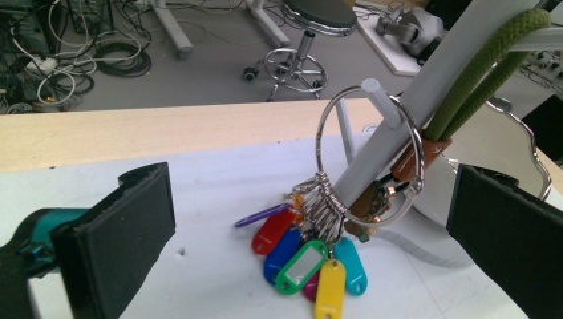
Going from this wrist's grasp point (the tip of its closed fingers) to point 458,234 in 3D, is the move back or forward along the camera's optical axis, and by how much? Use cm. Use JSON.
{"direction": "back", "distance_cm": 2.5}

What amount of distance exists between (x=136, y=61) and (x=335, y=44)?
48.72 inches

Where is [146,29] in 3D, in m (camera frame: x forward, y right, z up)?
(1.438, -0.678, 0.651)

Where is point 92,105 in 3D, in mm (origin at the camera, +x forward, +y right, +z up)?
(1072, -709, 202)

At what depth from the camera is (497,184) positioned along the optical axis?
0.076 m

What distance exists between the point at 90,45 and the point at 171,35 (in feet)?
1.142

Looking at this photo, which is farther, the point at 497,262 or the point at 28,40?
the point at 28,40

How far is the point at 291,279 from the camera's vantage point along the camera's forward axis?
21.4cm

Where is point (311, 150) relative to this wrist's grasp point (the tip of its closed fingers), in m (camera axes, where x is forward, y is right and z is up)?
(0.205, 0.023, 0.017)

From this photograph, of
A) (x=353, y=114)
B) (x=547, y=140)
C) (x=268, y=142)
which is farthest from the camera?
(x=547, y=140)

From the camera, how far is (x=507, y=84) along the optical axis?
2406 millimetres

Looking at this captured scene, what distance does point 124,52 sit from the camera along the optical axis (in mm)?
1276

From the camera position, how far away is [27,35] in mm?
1082

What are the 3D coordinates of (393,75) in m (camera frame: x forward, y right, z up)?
(1.884, 0.734, 0.553)

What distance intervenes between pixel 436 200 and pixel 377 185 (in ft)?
0.291

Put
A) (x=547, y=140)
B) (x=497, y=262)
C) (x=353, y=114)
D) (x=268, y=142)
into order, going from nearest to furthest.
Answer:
(x=497, y=262) → (x=268, y=142) → (x=353, y=114) → (x=547, y=140)

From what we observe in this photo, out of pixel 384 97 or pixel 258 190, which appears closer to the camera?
pixel 384 97

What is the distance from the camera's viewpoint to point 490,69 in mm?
123

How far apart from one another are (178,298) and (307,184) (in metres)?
0.122

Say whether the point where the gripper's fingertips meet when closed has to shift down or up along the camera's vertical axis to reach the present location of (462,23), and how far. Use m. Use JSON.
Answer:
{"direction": "up", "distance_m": 0.064}

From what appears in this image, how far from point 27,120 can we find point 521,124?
46.7 centimetres

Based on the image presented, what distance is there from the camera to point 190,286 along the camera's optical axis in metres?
0.201

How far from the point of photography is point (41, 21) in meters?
1.079

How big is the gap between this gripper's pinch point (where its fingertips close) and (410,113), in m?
0.073

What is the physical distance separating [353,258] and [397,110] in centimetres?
13.8

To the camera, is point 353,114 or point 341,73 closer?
point 353,114

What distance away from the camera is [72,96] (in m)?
1.058
